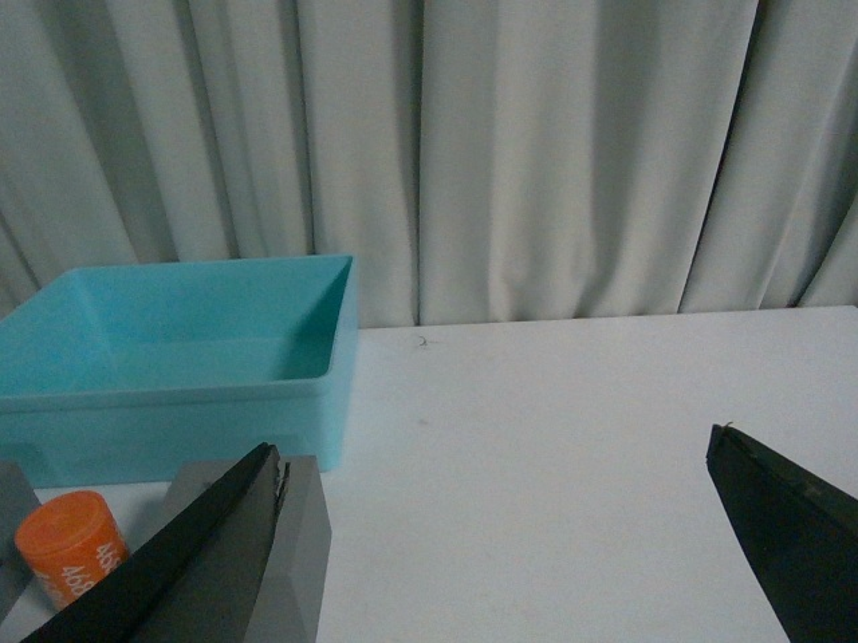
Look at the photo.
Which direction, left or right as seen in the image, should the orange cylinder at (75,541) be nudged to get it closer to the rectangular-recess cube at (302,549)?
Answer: Right.
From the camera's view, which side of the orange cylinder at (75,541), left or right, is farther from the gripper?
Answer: Left.
